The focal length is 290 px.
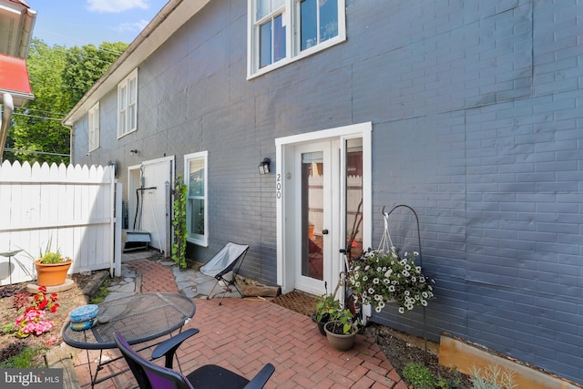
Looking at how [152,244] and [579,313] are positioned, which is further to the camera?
[152,244]

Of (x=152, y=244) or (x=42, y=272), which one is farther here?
(x=152, y=244)

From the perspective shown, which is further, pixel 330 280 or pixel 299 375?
pixel 330 280

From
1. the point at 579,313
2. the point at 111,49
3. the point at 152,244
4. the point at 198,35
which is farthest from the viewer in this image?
the point at 111,49

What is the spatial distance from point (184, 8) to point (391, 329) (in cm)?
739

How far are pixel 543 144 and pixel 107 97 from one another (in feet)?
44.9

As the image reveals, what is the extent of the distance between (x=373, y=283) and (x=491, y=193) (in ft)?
4.45

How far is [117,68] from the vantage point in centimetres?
944

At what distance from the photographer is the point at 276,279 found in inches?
182

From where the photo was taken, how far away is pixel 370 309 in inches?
135

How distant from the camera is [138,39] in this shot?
762 cm

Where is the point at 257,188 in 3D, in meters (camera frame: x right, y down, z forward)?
(-0.59, -0.11, 4.97)

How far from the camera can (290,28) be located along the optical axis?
436cm

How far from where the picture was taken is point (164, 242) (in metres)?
7.34

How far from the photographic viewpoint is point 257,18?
5.11m

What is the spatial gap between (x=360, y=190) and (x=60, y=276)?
182 inches

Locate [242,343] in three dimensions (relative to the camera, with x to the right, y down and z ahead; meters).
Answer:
(-0.54, 1.64, 3.14)

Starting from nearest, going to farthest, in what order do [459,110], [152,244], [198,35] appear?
[459,110] → [198,35] → [152,244]

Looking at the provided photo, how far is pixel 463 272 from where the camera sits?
2.75m

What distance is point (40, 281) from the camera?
169 inches

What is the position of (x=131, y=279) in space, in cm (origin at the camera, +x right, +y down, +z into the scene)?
(-298, 158, 534)

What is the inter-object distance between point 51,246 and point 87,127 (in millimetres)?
12669

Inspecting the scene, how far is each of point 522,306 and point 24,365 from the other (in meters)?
4.36
